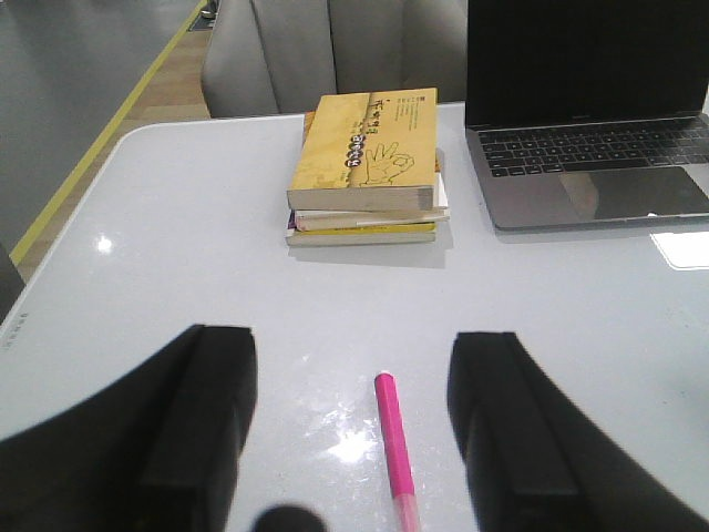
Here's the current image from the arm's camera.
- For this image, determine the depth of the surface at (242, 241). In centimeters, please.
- 57.6 cm.
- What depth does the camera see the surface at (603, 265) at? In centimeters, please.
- 50.9 cm.
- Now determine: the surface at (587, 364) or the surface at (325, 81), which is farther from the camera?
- The surface at (325, 81).
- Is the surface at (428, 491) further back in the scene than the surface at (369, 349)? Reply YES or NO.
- NO.
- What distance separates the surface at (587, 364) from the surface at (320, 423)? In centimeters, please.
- 21.2 cm.
